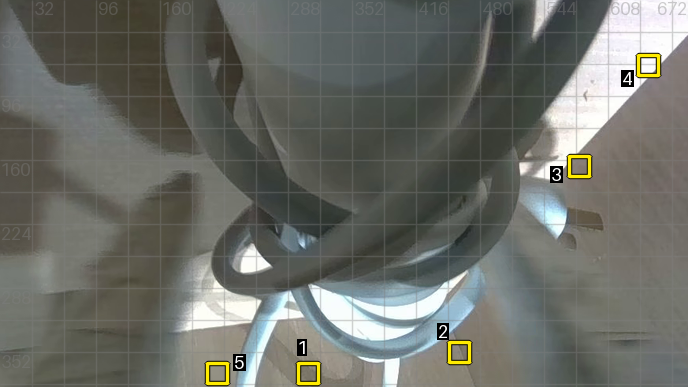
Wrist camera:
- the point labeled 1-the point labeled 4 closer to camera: the point labeled 4
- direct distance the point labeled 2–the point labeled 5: 4 inches
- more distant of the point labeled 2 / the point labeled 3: the point labeled 2
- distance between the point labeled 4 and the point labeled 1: 6 inches
